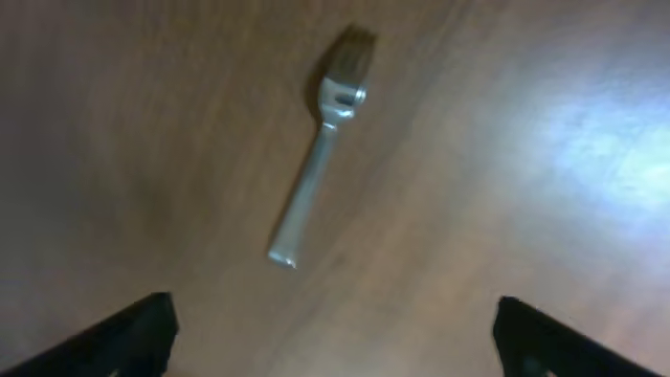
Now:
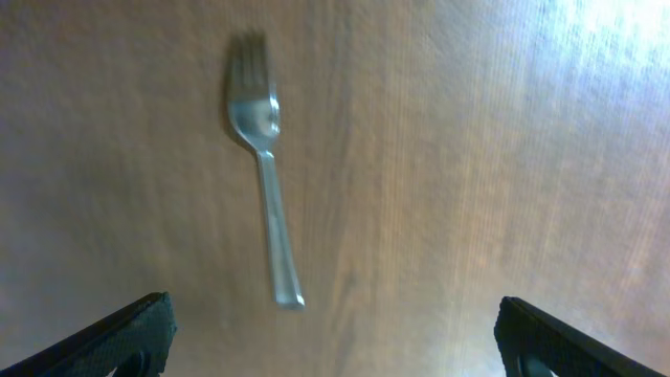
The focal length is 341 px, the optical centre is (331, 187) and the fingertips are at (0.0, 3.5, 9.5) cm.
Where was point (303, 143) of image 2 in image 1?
[360, 134]
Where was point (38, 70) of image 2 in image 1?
out of view
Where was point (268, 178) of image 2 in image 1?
[320, 148]
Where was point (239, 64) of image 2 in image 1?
[348, 47]
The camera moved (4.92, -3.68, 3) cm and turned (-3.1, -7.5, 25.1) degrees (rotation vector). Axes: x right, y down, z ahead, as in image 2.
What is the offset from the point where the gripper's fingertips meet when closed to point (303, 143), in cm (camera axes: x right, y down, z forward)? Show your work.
In image 1: (360, 134)
Lens distortion: small
With the camera's turn undone = (360, 134) rotated by (3.1, 7.5, -25.1) degrees = (375, 97)
Shift in x = 375 - 303 = 72 px
Pixels from centre = 375 - 331 = 44 px
Depth = (focal length * move right - pixels from centre * move ahead) / shift = (341 * 4.92 - 44 * 3) / 72 = (1677.72 - 132) / 72 = 1545.72 / 72 = 21.5 cm
Right of the camera = (x - centre x) * depth / focal length = (303 - 331) * 21.5 / 341 = -1.8 cm
Down from the camera = (y - centre y) * depth / focal length = (143 - 187) * 21.5 / 341 = -2.8 cm
Offset = (right, down, depth) - fingertips = (-1.8, -2.8, 21.5) - (0.0, 3.5, 9.5) = (-1.8, -6.3, 12.0) cm
Between the fingers? no
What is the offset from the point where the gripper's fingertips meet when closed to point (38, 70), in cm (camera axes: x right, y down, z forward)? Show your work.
In image 1: out of view, so can't triangulate
Depth: about 21.1 cm
Right of the camera: about -18.4 cm
Down from the camera: about -7.3 cm
Offset = (right, down, depth) - fingertips = (-18.4, -7.3, 21.1) - (0.0, 3.5, 9.5) = (-18.4, -10.8, 11.6) cm
Between the fingers? no
